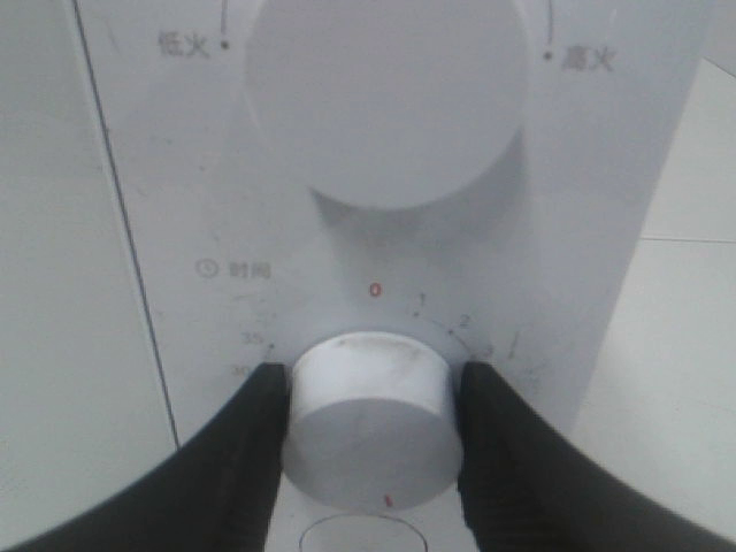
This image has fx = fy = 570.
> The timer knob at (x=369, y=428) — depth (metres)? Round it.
It's about 0.11 metres away.
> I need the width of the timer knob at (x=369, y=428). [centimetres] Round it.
Something like 3 centimetres.
